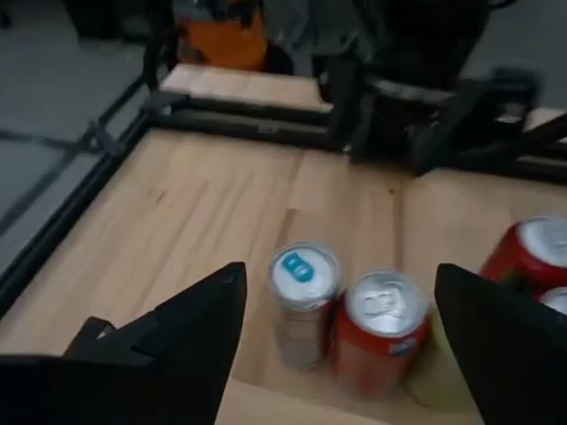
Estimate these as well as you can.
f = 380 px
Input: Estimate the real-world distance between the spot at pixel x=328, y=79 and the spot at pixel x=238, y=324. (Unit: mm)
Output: 265 millimetres
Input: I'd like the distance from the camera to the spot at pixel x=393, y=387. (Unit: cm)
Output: 32.9 centimetres
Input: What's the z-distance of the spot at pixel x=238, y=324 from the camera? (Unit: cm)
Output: 9.7 centimetres
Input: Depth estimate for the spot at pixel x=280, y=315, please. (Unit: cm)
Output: 27.7 centimetres
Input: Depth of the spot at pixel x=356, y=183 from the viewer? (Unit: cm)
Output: 50.0 centimetres
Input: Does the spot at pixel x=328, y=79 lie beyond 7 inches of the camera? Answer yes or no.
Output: yes
